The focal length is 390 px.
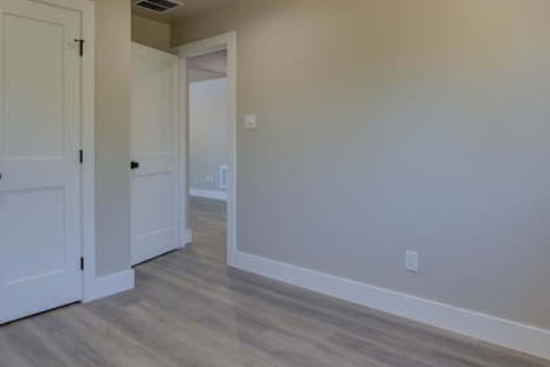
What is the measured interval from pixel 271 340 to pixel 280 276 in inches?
41.1

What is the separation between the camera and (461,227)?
2.62 meters

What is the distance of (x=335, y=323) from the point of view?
2.68 meters

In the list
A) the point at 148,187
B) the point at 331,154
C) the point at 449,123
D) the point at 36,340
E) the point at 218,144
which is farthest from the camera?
the point at 218,144

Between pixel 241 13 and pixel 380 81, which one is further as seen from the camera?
pixel 241 13

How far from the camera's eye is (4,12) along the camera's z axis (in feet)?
7.19

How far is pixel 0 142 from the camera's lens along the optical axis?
223 centimetres

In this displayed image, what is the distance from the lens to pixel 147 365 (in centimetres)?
204

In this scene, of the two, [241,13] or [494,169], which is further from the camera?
[241,13]

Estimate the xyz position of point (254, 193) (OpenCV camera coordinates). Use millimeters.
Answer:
(-195, 91, 3558)

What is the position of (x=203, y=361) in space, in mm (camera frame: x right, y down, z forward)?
(-397, 961, 2123)

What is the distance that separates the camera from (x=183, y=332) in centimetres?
242

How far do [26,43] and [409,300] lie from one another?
305 centimetres

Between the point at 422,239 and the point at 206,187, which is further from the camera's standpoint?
the point at 206,187

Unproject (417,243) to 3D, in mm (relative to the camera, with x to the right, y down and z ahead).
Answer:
(919, 390, 2775)

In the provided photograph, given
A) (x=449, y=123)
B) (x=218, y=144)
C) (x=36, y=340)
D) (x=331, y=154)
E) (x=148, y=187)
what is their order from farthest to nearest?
(x=218, y=144)
(x=148, y=187)
(x=331, y=154)
(x=449, y=123)
(x=36, y=340)

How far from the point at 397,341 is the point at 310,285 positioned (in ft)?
2.92

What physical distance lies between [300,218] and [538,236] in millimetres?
1525

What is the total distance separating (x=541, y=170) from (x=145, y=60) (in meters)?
3.14

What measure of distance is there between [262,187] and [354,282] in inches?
42.6

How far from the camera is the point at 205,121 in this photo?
8.04 meters

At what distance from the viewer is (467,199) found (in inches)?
102

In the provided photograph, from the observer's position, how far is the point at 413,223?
2.78m
